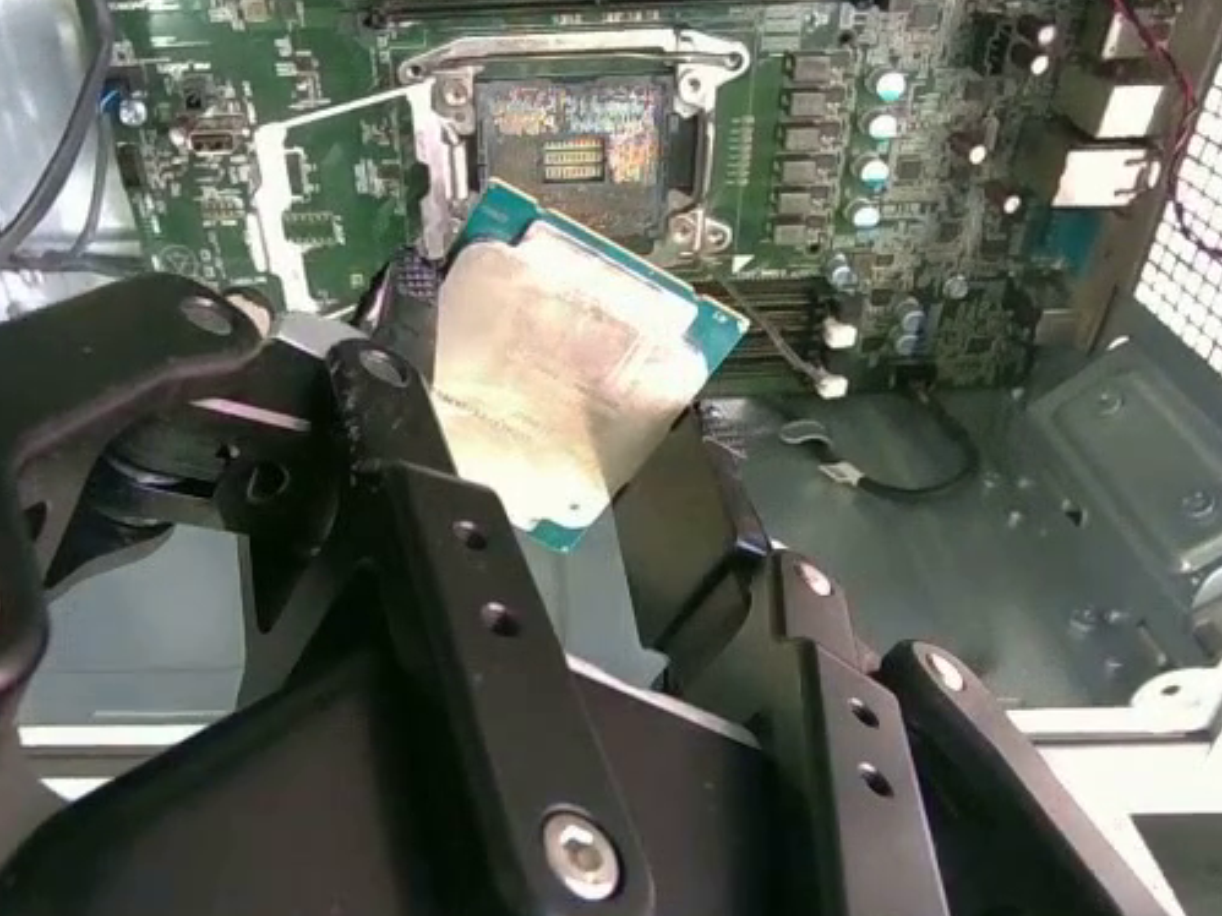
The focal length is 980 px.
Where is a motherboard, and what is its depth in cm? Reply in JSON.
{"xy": [855, 89], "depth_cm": 28.8}
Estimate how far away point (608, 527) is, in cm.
29.8
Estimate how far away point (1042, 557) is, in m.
0.279
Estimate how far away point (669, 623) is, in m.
0.129
